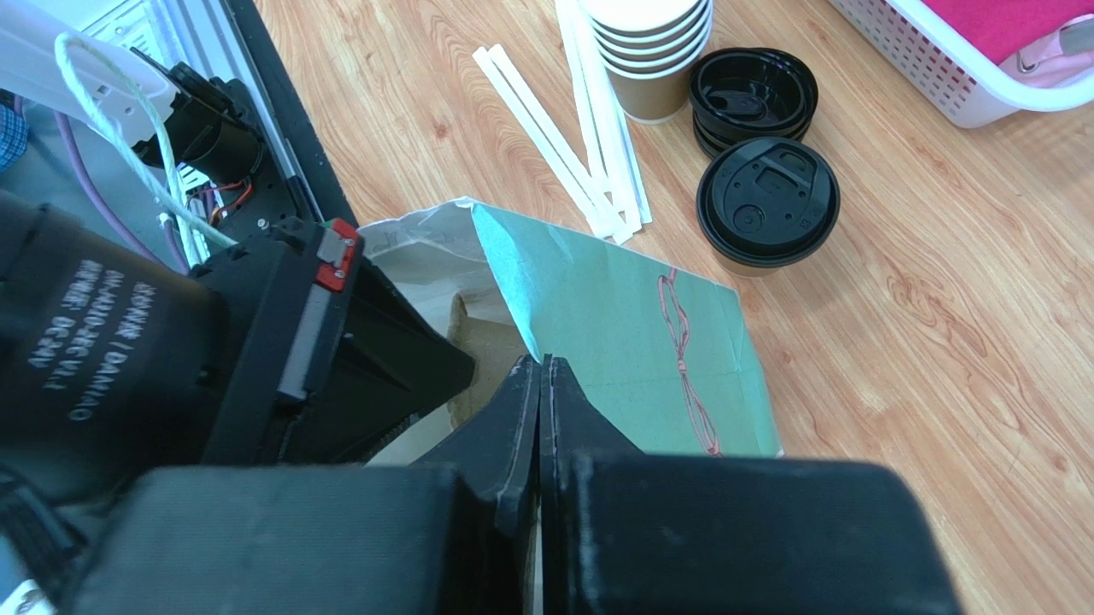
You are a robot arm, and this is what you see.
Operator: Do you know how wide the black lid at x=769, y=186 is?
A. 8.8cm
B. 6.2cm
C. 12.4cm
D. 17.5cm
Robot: A
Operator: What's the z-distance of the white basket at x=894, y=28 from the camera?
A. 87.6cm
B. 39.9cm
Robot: B
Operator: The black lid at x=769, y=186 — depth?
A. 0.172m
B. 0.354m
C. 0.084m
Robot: B
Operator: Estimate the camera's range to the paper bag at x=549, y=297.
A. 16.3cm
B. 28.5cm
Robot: A
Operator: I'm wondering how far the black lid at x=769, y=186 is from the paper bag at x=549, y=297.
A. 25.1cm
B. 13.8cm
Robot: A
